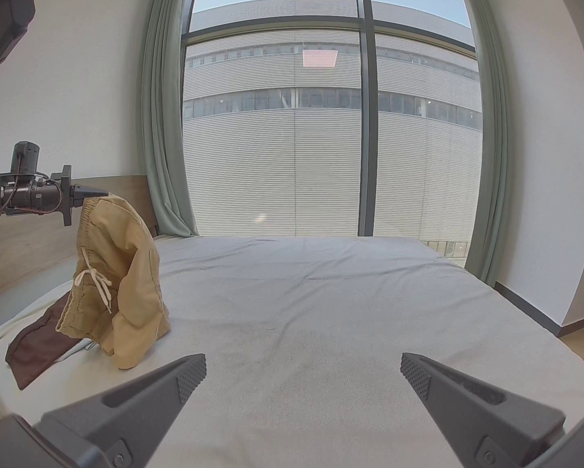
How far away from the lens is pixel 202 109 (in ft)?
4.625

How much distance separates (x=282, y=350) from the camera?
43.5cm

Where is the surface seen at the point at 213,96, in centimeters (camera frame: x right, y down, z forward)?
(-59.9, -104.4, 138.9)

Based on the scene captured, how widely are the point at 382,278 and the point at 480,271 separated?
1.260 meters

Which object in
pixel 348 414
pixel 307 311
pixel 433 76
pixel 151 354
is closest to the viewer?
pixel 348 414

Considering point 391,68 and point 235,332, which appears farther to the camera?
point 391,68

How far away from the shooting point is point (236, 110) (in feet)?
4.636

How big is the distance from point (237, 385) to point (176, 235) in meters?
1.371

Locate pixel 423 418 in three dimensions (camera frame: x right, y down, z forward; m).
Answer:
(0.219, 0.305, 0.232)

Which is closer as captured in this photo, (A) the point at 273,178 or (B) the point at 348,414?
(B) the point at 348,414

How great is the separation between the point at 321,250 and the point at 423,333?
72.1 centimetres

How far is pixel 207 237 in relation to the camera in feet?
4.839

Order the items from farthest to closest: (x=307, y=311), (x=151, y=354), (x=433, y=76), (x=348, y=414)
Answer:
1. (x=433, y=76)
2. (x=307, y=311)
3. (x=151, y=354)
4. (x=348, y=414)

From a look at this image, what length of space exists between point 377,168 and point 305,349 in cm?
131.0

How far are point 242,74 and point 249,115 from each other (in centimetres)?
34.6

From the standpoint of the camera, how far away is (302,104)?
4.578ft

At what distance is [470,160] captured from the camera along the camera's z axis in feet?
4.155

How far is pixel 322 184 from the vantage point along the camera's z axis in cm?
152.6

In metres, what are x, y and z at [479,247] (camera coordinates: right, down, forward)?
(1.438, 0.079, 1.255)

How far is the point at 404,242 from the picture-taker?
4.148ft

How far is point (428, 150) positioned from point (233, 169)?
144.1 cm

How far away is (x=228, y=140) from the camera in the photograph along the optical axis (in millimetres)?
1463
